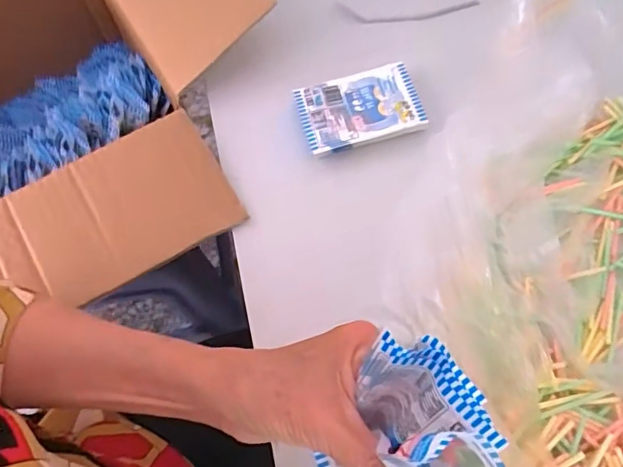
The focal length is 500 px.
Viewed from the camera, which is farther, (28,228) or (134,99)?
(134,99)

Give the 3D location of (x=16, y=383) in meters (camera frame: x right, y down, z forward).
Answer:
(-0.170, 0.086, 0.291)

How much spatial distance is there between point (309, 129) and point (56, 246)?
22.9cm

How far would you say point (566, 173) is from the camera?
41.7cm

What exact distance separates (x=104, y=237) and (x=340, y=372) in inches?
9.95

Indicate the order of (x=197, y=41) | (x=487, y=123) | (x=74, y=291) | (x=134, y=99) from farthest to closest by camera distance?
(x=197, y=41), (x=134, y=99), (x=487, y=123), (x=74, y=291)

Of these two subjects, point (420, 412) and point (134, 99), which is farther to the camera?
point (134, 99)

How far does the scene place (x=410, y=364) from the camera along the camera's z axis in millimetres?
225

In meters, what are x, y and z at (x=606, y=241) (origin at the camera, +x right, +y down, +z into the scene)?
(0.241, 0.007, 0.412)

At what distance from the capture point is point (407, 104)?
0.44m

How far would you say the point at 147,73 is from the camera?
573mm

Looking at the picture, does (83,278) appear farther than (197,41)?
No

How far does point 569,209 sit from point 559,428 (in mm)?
173

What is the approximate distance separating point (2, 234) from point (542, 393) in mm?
426

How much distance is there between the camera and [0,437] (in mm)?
221

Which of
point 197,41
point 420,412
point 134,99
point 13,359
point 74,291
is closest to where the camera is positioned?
point 420,412

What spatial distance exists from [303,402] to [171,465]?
0.24 metres

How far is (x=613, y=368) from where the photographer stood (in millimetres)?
368

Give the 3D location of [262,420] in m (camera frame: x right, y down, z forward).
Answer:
(-0.024, 0.091, 0.245)

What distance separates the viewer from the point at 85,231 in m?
0.41

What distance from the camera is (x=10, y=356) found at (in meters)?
0.29

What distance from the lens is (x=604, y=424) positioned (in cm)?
35.0

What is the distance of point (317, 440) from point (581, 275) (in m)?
0.27
